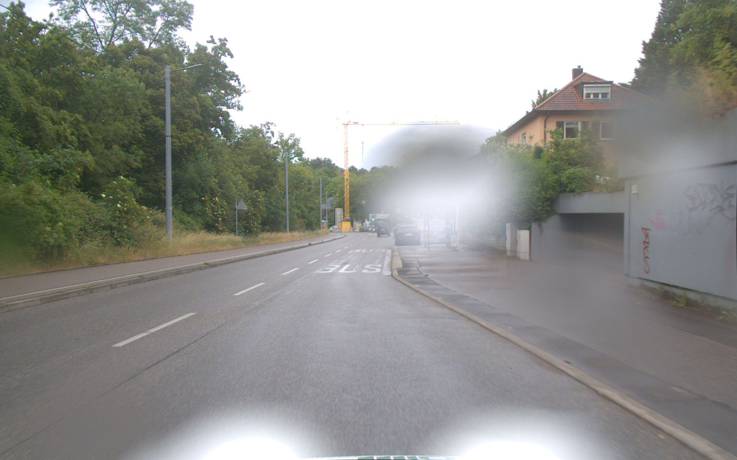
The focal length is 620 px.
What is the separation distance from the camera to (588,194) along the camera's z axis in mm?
23031

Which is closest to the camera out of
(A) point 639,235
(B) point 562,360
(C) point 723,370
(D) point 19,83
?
(C) point 723,370

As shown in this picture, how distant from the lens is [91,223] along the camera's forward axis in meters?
23.4

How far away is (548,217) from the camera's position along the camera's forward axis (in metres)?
23.7

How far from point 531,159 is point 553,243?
333cm

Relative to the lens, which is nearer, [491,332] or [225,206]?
[491,332]

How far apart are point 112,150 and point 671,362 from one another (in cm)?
2898

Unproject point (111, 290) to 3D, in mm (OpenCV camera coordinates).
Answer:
(-6057, 1417, 14282)

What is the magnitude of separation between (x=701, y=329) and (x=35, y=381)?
316 inches

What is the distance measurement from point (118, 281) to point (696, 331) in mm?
12753

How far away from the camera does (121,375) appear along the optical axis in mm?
6304

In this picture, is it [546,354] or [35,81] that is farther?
[35,81]

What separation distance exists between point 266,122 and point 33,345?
7275cm

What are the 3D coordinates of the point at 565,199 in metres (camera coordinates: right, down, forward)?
(7.37, -0.98, 23.90)

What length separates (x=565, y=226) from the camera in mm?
24323

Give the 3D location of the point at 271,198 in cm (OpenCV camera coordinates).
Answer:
(-1047, -273, 6335)

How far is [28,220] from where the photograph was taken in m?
17.6

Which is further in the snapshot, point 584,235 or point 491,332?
point 584,235

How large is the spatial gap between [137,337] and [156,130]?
31715mm

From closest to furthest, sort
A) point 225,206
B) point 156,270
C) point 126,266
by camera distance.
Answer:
1. point 156,270
2. point 126,266
3. point 225,206

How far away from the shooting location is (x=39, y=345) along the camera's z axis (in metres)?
7.89

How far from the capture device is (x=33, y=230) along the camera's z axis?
17.7 m

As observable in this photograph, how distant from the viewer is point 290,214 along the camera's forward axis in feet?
245
